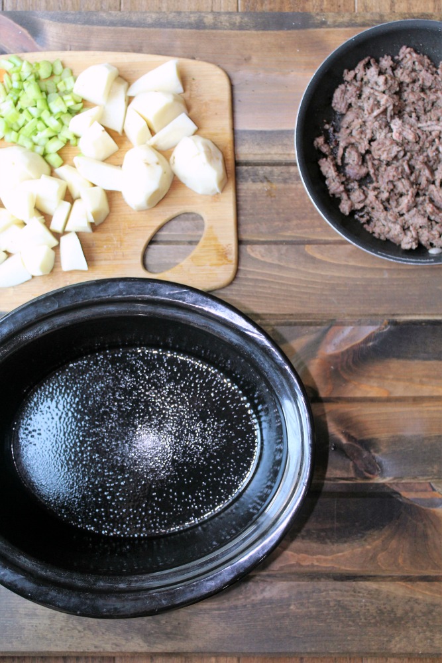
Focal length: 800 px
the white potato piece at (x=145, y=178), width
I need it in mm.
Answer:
47 mm
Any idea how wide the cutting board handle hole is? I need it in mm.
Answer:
39 mm
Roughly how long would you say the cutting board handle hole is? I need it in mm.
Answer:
76 mm
